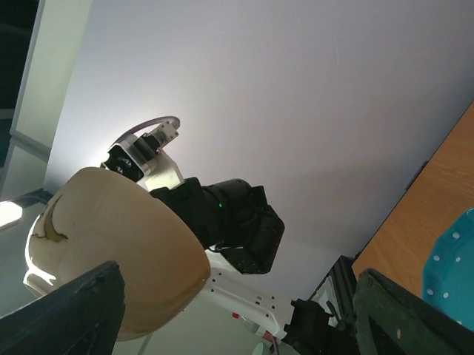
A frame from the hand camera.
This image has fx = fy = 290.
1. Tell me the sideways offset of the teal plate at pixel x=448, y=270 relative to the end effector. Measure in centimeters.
right 27.4 cm
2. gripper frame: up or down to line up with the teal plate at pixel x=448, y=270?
down
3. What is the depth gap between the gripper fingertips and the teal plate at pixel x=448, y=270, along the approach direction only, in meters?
around 0.211 m
